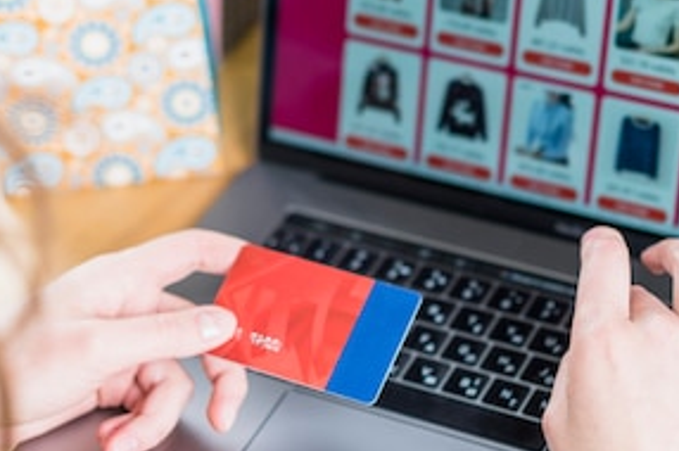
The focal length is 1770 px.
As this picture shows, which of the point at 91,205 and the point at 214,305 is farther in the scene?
the point at 91,205

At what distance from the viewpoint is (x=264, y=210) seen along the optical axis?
3.78ft

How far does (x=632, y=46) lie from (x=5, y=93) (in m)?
0.40

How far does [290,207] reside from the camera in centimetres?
115

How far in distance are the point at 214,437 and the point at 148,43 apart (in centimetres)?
30

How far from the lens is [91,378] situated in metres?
0.97

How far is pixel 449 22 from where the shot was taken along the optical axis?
1119 millimetres

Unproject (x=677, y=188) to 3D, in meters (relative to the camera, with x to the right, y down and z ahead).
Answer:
(0.21, -0.02, 1.09)

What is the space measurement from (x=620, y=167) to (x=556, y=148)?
1.7 inches

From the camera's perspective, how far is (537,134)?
3.67 feet

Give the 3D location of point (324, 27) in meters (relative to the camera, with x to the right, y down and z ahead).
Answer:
(-0.01, -0.13, 1.15)

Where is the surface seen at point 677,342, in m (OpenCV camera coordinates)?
(0.17, 0.06, 0.89)

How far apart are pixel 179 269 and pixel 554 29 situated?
275 mm

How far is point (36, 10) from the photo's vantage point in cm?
113

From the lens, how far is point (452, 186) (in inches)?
45.2

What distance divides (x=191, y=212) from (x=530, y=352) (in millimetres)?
267

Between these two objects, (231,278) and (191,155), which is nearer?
(231,278)

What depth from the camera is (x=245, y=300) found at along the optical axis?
1.00 m

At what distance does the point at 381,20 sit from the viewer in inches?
44.7

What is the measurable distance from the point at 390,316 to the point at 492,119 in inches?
7.9
